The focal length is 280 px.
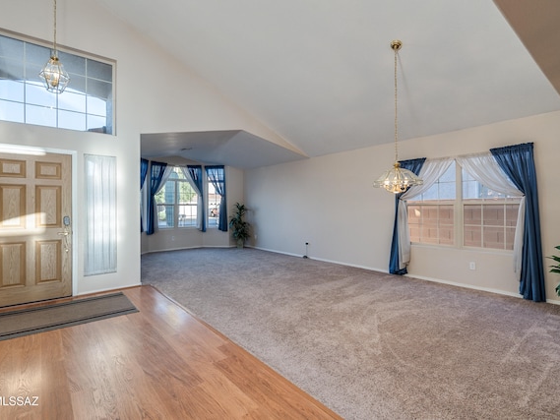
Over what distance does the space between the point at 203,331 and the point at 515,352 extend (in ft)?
9.69

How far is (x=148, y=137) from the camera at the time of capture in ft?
16.2

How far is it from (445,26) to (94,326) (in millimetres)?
5074

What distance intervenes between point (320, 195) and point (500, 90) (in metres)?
3.90

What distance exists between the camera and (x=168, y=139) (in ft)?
17.8

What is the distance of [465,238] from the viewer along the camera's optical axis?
4.77 metres

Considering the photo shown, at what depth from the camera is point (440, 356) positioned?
8.23ft

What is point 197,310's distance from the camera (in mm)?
3503

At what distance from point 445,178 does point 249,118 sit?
12.8 feet

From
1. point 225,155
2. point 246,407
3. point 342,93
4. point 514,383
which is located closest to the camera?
point 246,407

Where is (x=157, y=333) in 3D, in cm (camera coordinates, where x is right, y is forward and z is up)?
(-127, 282, -129)

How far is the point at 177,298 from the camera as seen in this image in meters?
3.94

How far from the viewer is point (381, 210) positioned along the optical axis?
5.74 meters

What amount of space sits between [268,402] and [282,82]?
444 cm

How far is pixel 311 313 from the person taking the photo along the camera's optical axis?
349cm

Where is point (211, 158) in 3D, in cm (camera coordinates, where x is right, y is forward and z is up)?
(-212, 839, 157)

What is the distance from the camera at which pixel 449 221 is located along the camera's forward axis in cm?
496

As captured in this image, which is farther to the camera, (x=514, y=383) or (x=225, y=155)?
(x=225, y=155)

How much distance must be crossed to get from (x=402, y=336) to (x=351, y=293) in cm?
144

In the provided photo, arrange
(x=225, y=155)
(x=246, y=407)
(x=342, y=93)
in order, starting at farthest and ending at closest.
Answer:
(x=225, y=155) → (x=342, y=93) → (x=246, y=407)

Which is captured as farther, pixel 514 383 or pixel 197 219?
pixel 197 219

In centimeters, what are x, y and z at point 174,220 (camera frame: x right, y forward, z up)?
(-338, 871, -34)

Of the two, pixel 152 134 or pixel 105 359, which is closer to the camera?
pixel 105 359
